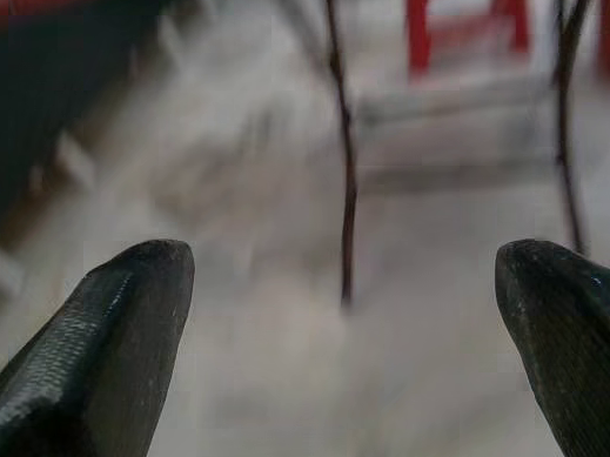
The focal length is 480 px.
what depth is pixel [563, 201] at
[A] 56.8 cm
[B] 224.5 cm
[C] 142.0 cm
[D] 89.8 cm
[D]
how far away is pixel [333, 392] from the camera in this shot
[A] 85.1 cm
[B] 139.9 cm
[A]
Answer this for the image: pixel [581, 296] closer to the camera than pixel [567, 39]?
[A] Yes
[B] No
[A]
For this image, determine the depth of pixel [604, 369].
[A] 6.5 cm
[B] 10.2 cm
[A]
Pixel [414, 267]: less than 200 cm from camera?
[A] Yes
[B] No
[A]
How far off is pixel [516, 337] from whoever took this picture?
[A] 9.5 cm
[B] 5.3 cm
[A]
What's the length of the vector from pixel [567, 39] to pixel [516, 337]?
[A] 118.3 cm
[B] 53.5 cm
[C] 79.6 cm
[C]
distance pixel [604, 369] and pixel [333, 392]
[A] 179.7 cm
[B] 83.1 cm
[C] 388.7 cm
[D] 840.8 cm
[B]
